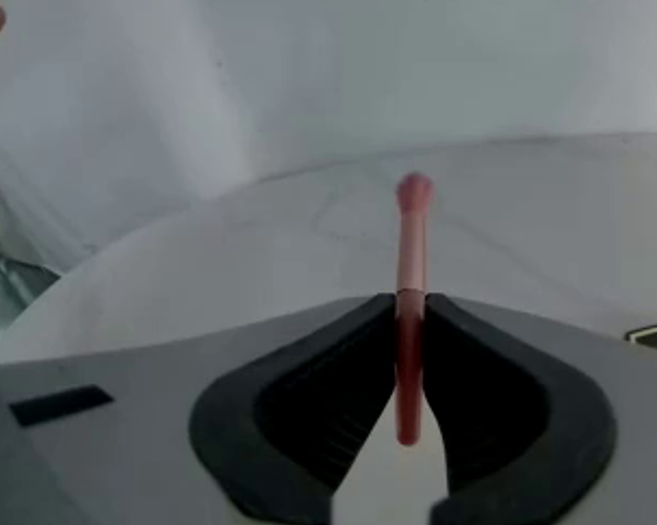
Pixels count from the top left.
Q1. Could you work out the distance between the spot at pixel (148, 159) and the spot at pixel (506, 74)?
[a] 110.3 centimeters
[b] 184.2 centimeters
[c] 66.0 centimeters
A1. [c] 66.0 centimeters

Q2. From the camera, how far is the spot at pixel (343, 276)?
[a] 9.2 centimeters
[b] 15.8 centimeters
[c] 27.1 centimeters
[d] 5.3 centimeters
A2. [c] 27.1 centimeters

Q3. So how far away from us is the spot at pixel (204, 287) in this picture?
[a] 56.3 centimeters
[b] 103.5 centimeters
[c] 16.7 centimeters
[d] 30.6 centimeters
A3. [d] 30.6 centimeters

